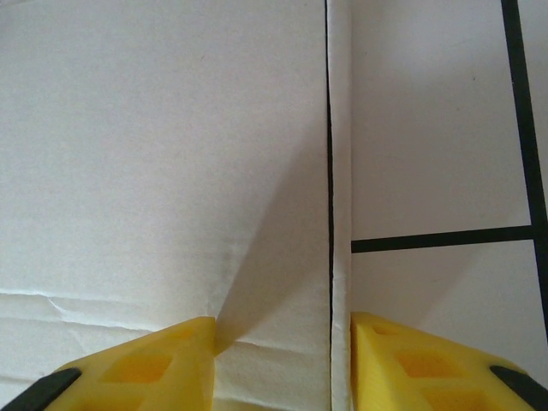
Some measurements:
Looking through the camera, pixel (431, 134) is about 10.2 centimetres away.
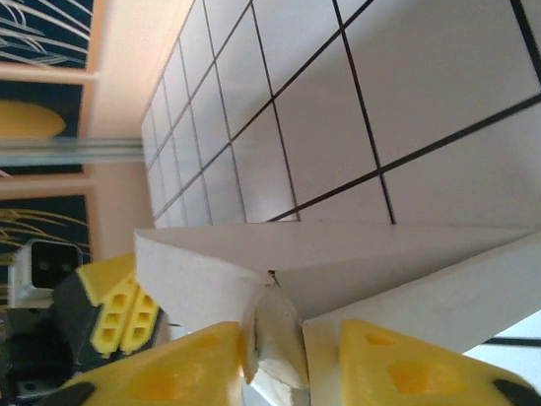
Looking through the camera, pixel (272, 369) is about 9.4 centimetres away.
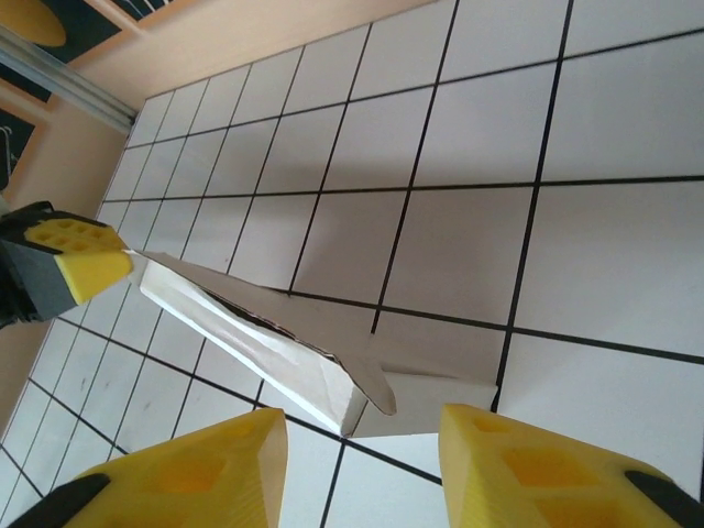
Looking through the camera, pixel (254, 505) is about 6.9 centimetres away.
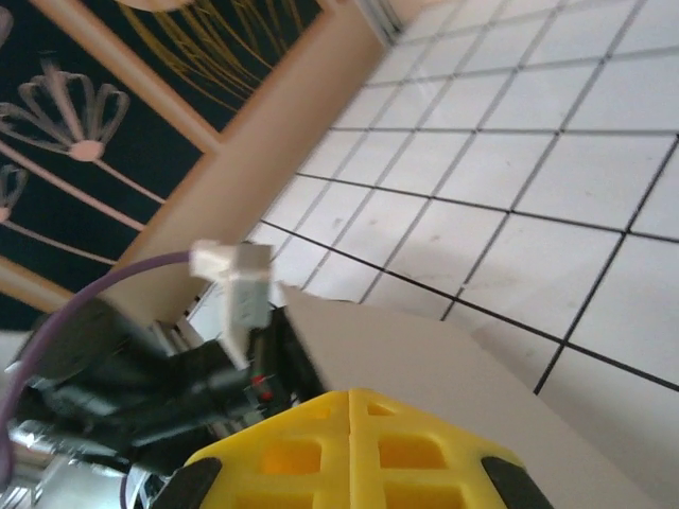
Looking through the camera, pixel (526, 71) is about 49.3 centimetres away.
